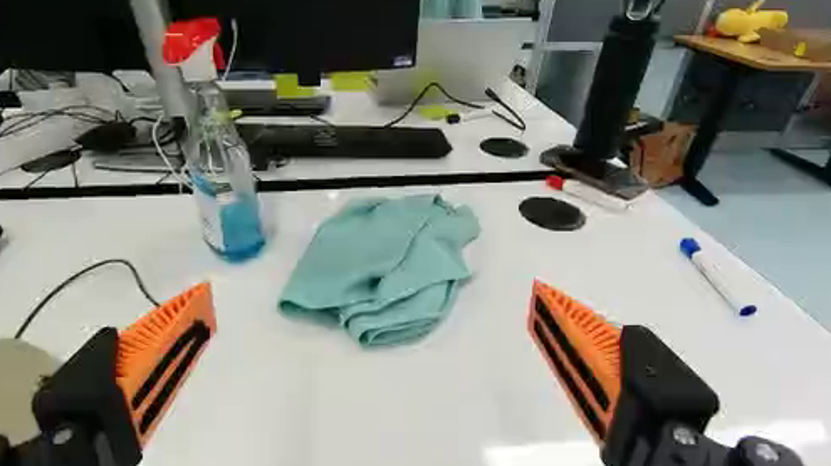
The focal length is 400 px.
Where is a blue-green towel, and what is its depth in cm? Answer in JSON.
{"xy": [381, 272], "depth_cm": 42.4}
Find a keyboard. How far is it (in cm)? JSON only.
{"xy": [267, 139], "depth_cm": 71.7}
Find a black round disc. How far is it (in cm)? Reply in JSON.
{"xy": [549, 213], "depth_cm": 57.9}
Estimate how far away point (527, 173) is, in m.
0.684
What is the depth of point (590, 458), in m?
0.297
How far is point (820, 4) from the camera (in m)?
1.985
